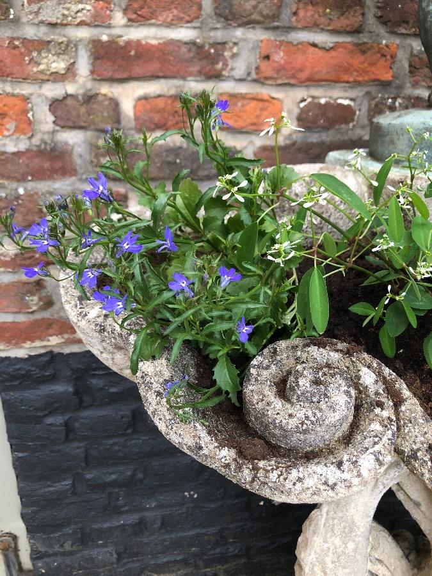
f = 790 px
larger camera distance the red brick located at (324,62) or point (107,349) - the red brick located at (324,62)
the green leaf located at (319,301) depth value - 753 mm
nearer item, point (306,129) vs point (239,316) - point (239,316)
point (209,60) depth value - 1117 mm
